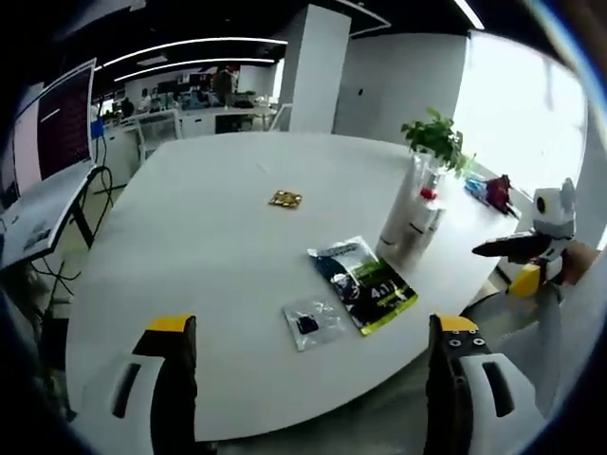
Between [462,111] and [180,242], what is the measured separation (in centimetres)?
289.5

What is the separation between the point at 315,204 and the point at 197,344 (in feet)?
1.190

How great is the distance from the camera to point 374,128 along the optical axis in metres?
2.834

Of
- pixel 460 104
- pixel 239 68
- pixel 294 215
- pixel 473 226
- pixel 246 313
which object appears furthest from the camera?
pixel 239 68

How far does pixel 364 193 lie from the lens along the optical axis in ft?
1.761

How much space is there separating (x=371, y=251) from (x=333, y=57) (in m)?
3.132

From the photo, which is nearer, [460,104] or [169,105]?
[460,104]

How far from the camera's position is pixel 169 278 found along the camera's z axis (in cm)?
23.6

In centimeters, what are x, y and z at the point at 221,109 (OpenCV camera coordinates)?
(-122.6, -166.9, 230.2)

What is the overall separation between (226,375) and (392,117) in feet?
10.693

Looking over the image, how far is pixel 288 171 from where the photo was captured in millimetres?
591

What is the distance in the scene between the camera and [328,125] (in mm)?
2876

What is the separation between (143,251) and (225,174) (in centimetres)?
32.8

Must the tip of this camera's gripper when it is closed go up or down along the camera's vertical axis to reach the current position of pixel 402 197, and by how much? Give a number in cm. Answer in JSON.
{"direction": "up", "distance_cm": 9.4}

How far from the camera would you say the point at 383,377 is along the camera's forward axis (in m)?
0.171

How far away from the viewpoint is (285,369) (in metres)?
0.175

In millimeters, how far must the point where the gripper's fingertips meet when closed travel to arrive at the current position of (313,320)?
123

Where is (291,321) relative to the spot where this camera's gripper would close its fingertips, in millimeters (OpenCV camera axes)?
(-17, 63, 99)

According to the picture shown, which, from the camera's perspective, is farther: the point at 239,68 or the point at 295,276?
the point at 239,68

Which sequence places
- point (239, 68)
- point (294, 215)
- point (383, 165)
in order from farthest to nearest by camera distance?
point (239, 68), point (383, 165), point (294, 215)

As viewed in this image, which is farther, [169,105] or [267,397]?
[169,105]

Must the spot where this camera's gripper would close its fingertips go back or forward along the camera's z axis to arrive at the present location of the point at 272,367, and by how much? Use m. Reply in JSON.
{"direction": "forward", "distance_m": 0.050}

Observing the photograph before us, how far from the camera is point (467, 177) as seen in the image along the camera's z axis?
1135 mm

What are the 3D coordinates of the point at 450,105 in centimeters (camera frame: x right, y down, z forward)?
(180.0, -153.3, 169.8)

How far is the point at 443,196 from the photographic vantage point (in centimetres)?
66.7

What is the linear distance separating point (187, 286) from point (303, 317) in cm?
16.3

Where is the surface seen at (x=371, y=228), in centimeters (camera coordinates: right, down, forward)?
(13.1, 0.3, 40.5)
